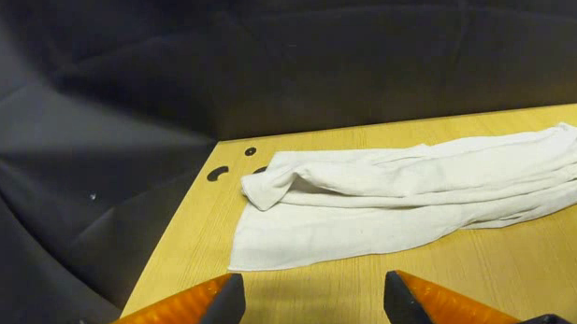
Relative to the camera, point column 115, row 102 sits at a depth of 19.4 inches.
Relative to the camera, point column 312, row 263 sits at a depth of 12.4 inches.
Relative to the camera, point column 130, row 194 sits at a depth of 23.0 inches.
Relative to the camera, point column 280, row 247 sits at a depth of 13.7 inches.
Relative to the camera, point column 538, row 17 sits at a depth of 12.1 inches.
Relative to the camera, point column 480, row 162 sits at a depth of 14.8 inches.
